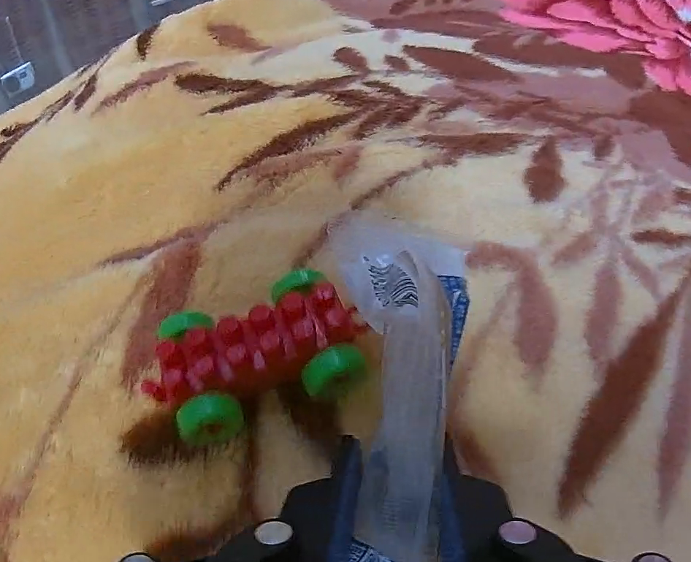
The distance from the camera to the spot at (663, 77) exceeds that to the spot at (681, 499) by 17.1 centimeters.
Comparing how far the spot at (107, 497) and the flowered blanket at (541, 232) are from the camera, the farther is the flowered blanket at (541, 232).
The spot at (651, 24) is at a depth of 33.3 centimeters.
